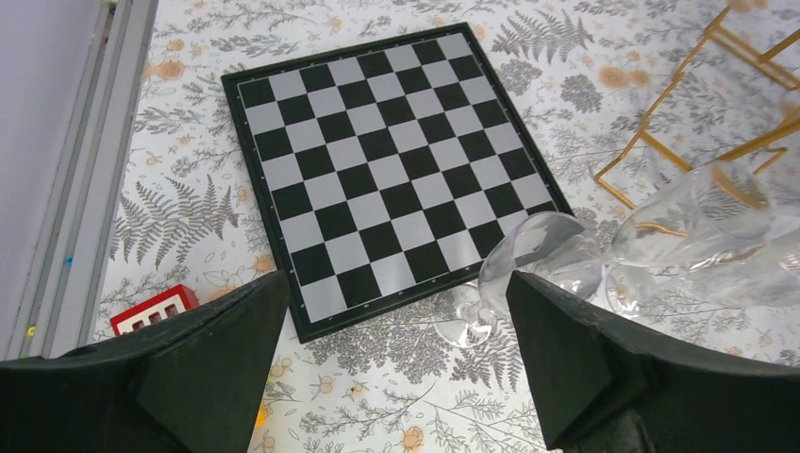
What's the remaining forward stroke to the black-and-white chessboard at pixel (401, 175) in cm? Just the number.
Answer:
24.8
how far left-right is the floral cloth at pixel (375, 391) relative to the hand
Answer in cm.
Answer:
left by 2.3
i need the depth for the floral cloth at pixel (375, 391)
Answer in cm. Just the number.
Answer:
38.3
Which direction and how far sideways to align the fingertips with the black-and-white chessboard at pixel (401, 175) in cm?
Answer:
right by 0.1
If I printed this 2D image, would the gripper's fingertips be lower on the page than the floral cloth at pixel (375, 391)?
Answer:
no
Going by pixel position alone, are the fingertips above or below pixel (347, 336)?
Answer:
above
